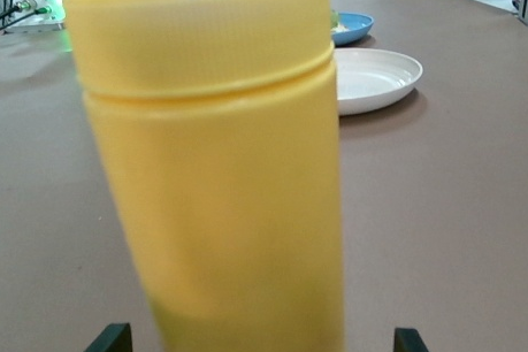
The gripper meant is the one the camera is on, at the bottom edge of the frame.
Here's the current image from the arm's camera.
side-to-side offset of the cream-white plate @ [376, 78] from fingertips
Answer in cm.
Right: 11.0 centimeters

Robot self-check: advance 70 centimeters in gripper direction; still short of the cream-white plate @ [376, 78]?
No

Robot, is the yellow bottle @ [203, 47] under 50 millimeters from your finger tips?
No

